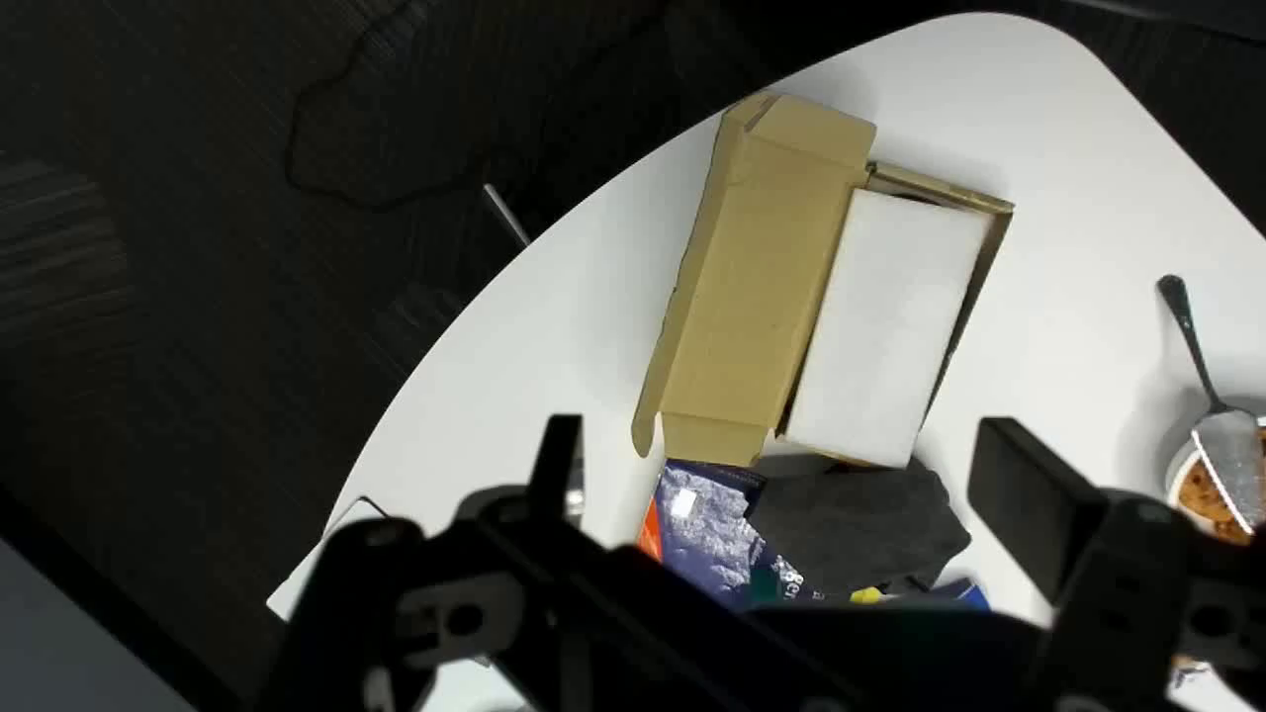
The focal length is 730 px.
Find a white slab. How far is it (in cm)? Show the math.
Pixel: (894, 321)
Edge pixels: (849, 459), (924, 204)
Size in pixels = sqrt((924 - 849)^2 + (459 - 204)^2) = 266 px
True size ≈ 23.1 cm
Depth = focal length * true size / size in pixels = 730 * 23.1 / 266 = 63.4 cm
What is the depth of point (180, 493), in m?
1.762
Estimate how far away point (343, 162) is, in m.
1.491
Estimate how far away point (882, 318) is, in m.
0.623
